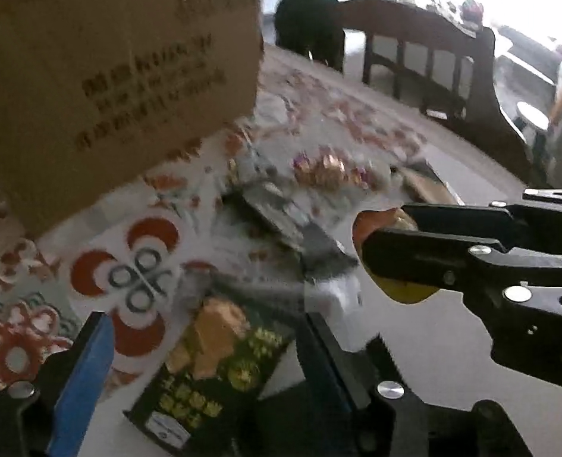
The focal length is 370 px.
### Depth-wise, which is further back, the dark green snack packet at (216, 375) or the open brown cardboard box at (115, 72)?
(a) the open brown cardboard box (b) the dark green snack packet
(a)

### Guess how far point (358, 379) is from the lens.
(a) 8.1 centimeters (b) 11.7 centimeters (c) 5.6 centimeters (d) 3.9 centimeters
(a)

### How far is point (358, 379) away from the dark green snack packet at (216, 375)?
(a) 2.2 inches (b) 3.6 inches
(b)

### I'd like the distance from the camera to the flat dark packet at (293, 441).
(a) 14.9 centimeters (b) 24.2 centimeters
(a)

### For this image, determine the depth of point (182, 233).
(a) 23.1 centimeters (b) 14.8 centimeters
(a)

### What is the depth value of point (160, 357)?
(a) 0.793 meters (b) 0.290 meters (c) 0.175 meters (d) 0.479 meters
(c)

